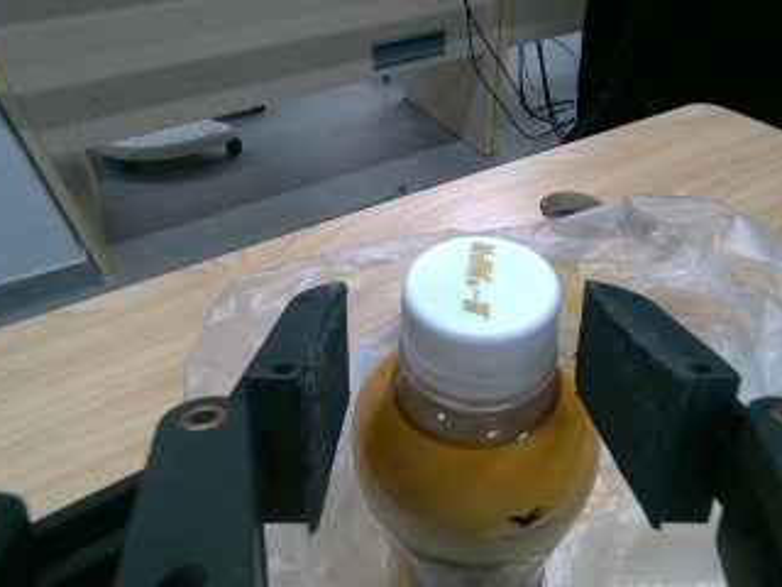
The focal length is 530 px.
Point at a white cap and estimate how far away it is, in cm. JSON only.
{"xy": [482, 284], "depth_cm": 9.8}
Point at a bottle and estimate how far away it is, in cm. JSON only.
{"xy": [475, 439], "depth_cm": 10.5}
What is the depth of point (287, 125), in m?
1.940
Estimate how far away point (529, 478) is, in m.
0.106
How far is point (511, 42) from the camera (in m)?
1.507
